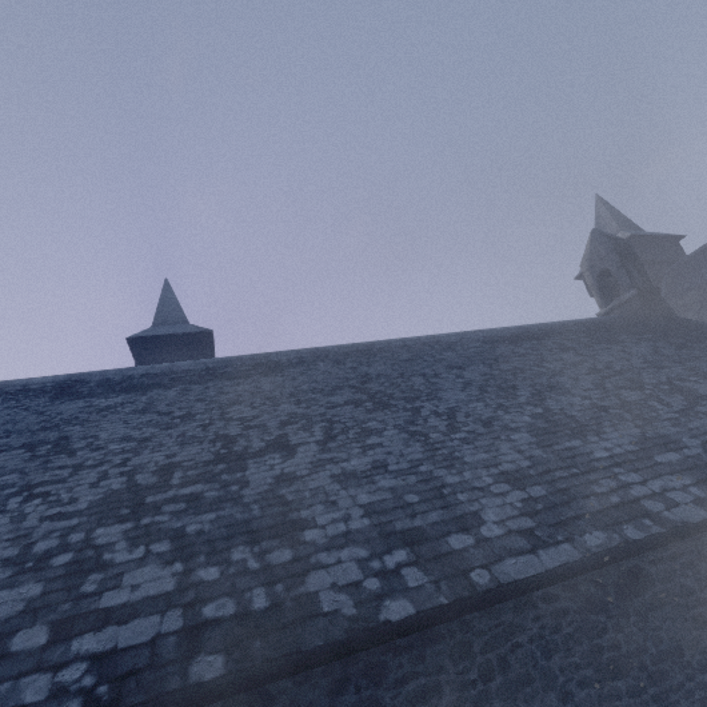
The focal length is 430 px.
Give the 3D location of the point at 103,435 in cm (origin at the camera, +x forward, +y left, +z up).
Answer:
(833, 500, -168)

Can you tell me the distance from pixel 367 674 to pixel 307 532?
1.83m

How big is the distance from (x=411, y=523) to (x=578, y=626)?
2.34 m

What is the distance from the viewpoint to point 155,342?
22847mm

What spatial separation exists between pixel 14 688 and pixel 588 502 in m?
7.35

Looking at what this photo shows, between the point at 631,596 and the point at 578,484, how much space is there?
5.66ft

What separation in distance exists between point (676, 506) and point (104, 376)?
40.4 feet

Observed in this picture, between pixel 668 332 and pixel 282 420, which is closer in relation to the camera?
pixel 282 420

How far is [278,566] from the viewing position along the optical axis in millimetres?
5163

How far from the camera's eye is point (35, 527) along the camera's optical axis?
5.78 metres

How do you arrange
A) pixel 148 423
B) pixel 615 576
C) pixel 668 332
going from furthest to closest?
pixel 668 332
pixel 148 423
pixel 615 576

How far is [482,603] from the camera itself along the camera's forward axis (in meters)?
4.81

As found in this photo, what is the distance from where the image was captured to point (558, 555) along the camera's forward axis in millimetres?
5430

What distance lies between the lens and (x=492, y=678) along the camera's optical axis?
467 centimetres

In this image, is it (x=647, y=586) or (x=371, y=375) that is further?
(x=371, y=375)

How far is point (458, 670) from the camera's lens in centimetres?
461

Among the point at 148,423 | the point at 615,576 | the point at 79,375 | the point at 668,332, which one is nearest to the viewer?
the point at 615,576

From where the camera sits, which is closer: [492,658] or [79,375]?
[492,658]

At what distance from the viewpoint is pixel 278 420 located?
8858mm

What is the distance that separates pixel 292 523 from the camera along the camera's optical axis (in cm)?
587

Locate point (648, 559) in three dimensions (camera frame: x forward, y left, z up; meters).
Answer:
(5.85, -4.10, -2.89)

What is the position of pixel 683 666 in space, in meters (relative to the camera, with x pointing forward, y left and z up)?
(5.34, -4.24, -4.05)

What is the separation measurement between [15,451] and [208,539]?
497 centimetres
